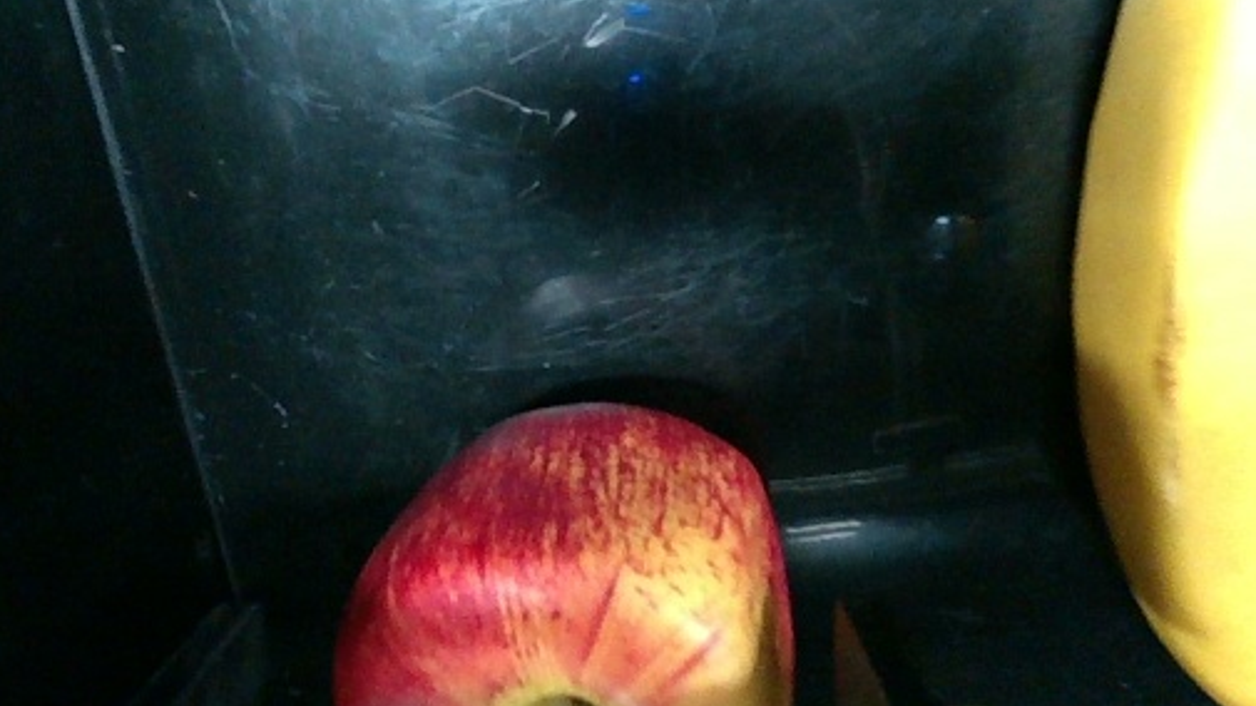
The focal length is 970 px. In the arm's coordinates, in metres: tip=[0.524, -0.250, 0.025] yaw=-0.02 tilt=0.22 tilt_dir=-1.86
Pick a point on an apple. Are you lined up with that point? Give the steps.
Apple: pixel (563, 630)
Spot straight below the gripper: (556, 623)
Offset right in the image ≈ 0.006 m
Offset up in the image ≈ 0.023 m
Image right, in the arm's axes = (cos(yaw), sin(yaw)) = (cos(-0.02), sin(-0.02)) = (1.000, -0.020)
Image up, in the arm's axes = (-sin(yaw), cos(yaw)) = (0.020, 1.000)
Move = offset right × image right + offset up × image up = 0.006 × (1.000, -0.020) + 0.023 × (0.020, 1.000) = (0.006, 0.023) m
Goal = tip + move = (0.524, -0.250) + (0.006, 0.023) = (0.530, -0.227) m
Distance to move = √(0.006² + 0.023²) = 0.024 m
Lined up (within 0.02 m)? 0.024 ≥ 0.02, so no
